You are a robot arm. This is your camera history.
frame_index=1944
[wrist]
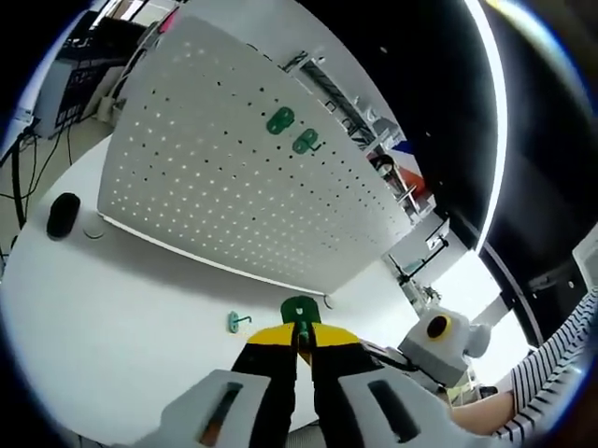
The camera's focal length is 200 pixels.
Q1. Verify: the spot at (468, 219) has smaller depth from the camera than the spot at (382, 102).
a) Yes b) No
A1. b) No

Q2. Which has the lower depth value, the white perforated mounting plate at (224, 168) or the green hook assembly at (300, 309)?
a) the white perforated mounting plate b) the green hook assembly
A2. b) the green hook assembly

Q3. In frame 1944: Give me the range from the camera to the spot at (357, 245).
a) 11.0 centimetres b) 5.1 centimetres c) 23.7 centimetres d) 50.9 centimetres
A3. d) 50.9 centimetres

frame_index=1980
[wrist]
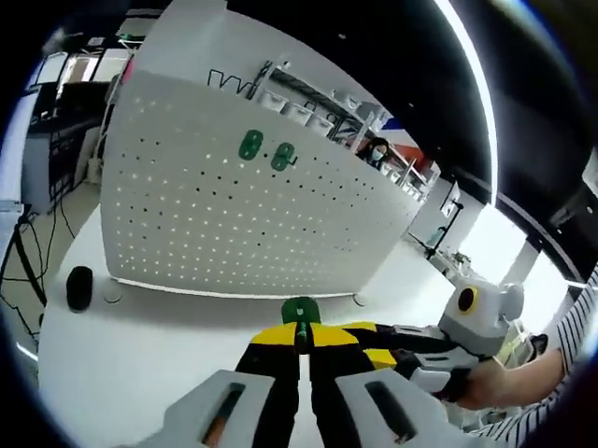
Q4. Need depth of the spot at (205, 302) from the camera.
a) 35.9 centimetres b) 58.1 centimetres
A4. a) 35.9 centimetres

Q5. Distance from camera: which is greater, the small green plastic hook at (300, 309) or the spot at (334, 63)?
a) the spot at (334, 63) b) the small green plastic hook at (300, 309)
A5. a) the spot at (334, 63)

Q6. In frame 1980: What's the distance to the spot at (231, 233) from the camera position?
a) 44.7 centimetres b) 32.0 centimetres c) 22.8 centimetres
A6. b) 32.0 centimetres

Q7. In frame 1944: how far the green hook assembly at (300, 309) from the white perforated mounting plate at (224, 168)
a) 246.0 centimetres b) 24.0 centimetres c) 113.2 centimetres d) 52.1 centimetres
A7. b) 24.0 centimetres

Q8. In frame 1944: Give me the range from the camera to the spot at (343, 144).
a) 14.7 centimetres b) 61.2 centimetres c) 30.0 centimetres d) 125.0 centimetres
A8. c) 30.0 centimetres

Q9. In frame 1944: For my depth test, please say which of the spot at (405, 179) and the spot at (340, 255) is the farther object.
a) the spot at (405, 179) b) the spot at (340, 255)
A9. a) the spot at (405, 179)

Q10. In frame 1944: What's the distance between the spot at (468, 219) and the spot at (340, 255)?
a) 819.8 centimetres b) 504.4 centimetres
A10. b) 504.4 centimetres

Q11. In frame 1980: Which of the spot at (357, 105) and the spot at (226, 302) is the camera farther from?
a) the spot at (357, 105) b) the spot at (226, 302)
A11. a) the spot at (357, 105)

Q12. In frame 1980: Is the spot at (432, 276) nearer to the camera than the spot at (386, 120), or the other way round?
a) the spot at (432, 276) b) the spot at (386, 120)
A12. a) the spot at (432, 276)

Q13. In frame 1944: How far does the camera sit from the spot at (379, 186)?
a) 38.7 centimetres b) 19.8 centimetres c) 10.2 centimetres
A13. a) 38.7 centimetres

